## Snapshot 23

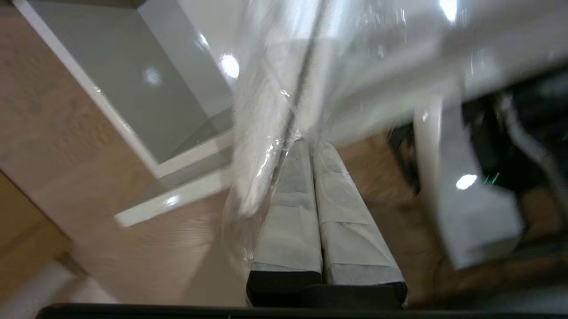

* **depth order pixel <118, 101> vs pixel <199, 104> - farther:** Pixel <199, 104>
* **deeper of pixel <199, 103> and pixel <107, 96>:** Pixel <199, 103>
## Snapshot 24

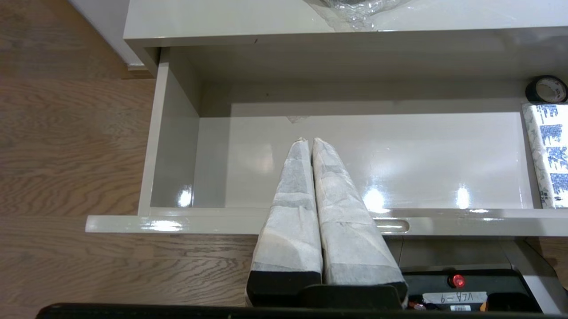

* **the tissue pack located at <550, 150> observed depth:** 49.1 cm
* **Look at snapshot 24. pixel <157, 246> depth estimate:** 92.4 cm
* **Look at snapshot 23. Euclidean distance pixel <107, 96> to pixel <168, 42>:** 15.6 cm
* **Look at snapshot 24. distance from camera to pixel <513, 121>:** 54.2 cm
